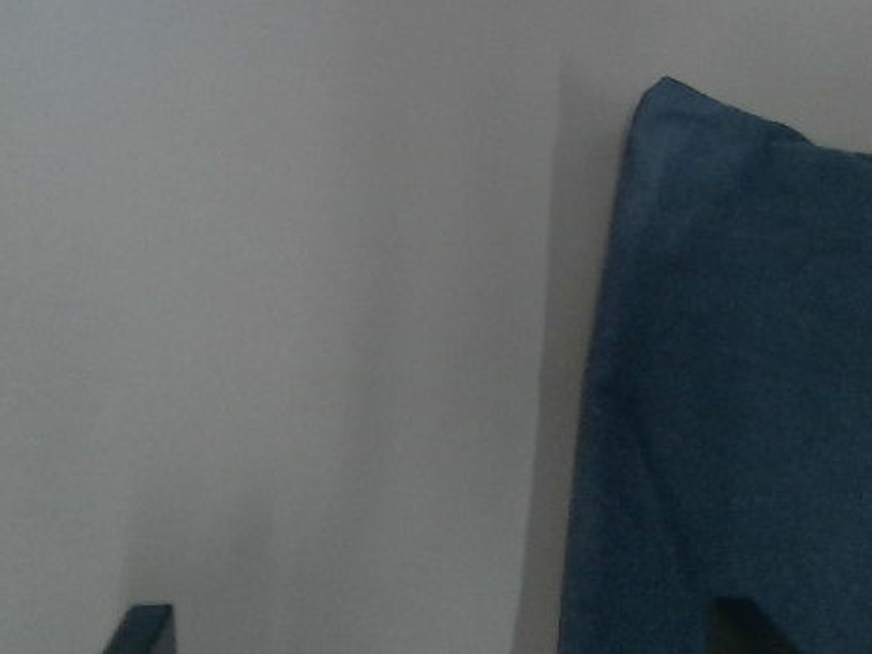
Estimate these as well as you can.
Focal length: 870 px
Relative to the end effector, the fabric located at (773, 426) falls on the right.
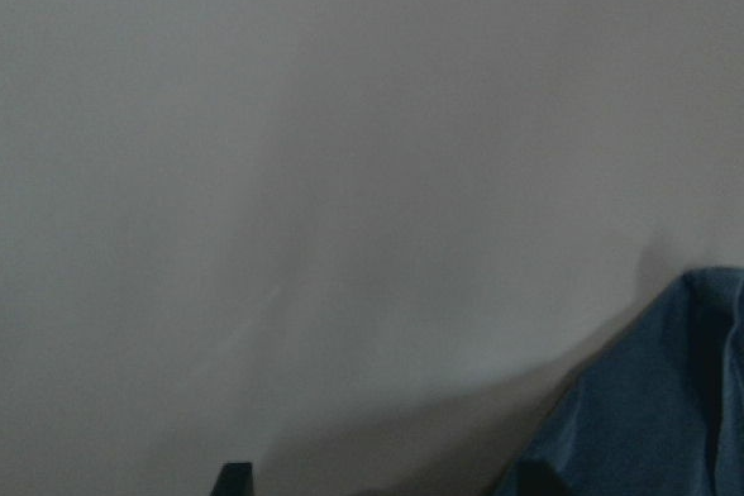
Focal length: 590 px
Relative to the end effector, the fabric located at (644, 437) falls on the right.
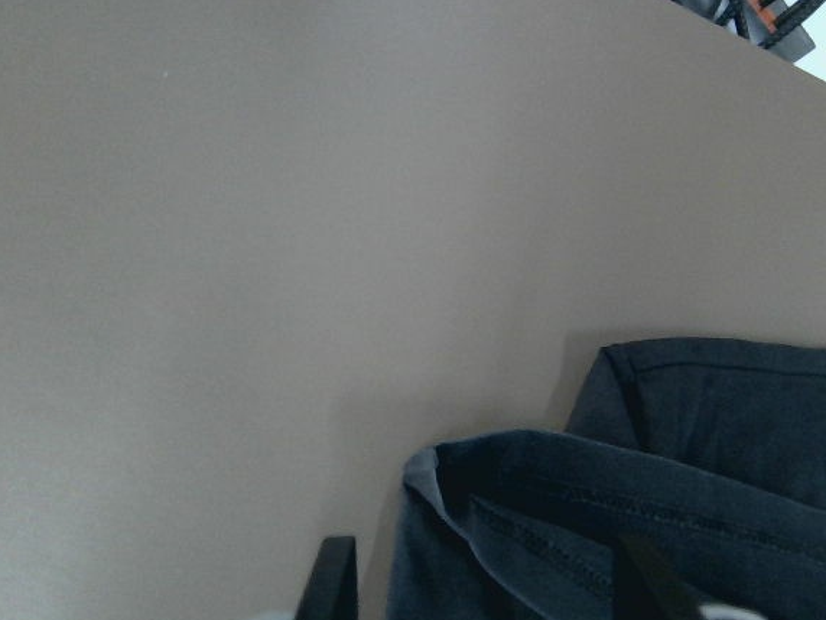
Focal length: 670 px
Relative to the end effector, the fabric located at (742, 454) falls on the right.
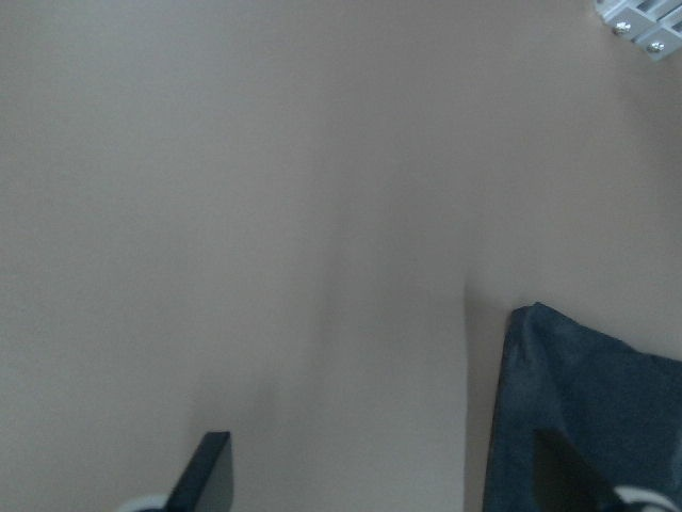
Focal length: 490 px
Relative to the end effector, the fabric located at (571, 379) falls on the right.
